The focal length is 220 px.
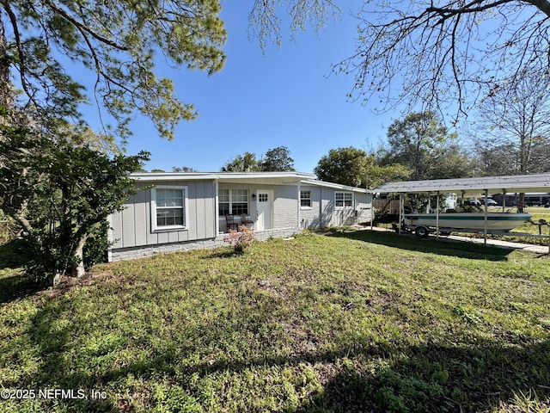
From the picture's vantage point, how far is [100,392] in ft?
6.81

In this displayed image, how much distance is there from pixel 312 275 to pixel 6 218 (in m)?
8.25

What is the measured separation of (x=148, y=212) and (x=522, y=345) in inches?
321

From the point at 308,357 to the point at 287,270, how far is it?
2889mm

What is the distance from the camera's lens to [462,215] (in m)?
9.39

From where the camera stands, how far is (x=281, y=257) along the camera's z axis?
21.5 feet

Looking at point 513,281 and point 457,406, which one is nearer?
point 457,406

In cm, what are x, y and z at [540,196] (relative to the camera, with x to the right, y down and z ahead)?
(4219, -157, 3453)

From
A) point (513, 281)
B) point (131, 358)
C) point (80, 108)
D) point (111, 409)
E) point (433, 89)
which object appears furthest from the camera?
point (80, 108)

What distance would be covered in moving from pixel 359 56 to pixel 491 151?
1630 centimetres

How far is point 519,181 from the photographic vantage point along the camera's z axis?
26.3 ft

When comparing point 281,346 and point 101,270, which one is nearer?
point 281,346

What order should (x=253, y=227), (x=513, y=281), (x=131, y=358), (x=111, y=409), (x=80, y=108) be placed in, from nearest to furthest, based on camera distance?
(x=111, y=409)
(x=131, y=358)
(x=513, y=281)
(x=80, y=108)
(x=253, y=227)

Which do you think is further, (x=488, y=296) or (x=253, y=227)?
(x=253, y=227)

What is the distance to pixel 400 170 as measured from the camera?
62.3 feet

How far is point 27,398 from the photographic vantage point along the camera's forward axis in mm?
2006

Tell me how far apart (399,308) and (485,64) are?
4.31 m

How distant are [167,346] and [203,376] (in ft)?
2.42

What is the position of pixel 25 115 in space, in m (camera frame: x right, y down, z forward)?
(-6.46, -2.35, 5.63)

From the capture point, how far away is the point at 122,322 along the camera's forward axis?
319cm

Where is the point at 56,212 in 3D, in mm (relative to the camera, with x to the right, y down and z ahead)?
(-4266, 109, 4246)

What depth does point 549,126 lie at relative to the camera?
169 inches

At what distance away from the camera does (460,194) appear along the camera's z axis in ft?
37.3
